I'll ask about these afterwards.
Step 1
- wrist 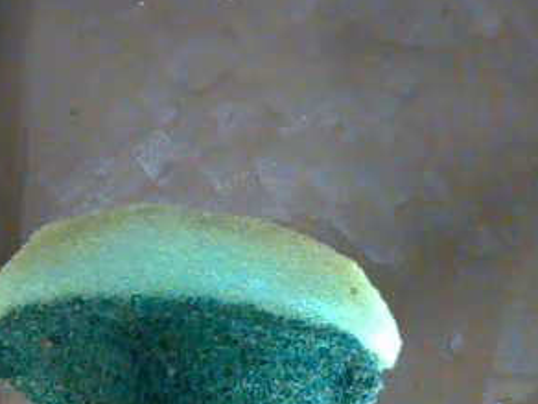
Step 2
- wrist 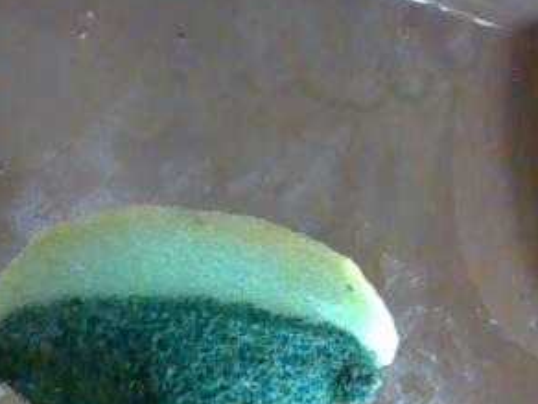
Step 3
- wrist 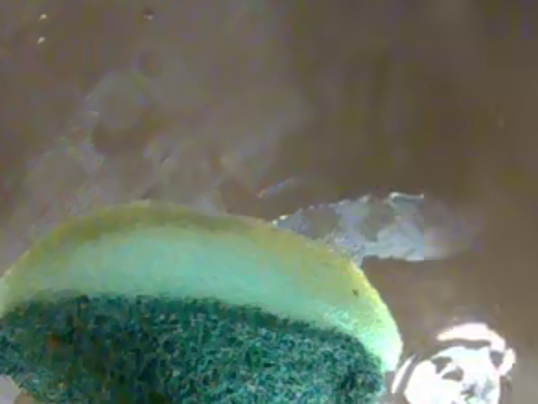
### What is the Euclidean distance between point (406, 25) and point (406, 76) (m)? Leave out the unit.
0.014

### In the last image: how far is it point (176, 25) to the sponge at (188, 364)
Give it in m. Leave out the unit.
0.103

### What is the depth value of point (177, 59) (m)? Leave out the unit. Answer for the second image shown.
0.157

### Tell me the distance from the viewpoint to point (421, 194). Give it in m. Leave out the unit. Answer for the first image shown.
0.198

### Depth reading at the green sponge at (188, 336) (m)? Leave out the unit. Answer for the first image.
0.070

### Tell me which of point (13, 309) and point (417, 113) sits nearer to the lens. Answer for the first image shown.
point (13, 309)

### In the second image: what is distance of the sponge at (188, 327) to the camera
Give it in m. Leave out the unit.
0.073

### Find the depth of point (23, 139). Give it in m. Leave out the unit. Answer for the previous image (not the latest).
0.137

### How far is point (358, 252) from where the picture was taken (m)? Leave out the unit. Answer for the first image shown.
0.194

